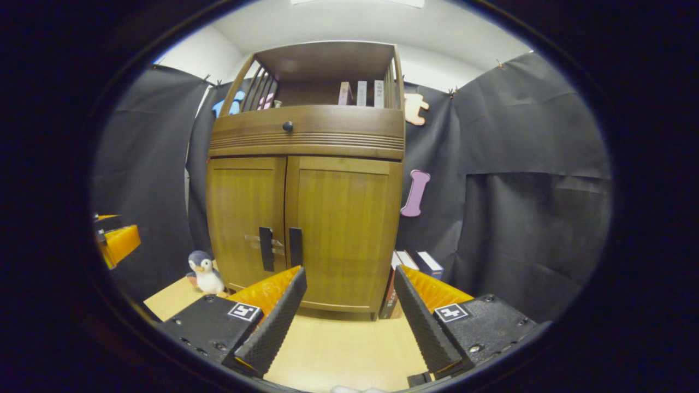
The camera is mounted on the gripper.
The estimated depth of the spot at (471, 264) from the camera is 77.5 cm.
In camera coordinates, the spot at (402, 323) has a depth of 45.8 cm.
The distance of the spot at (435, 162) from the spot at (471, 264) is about 73.5 cm.
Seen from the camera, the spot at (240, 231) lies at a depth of 41.4 cm.
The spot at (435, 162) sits 96.3 cm from the camera.
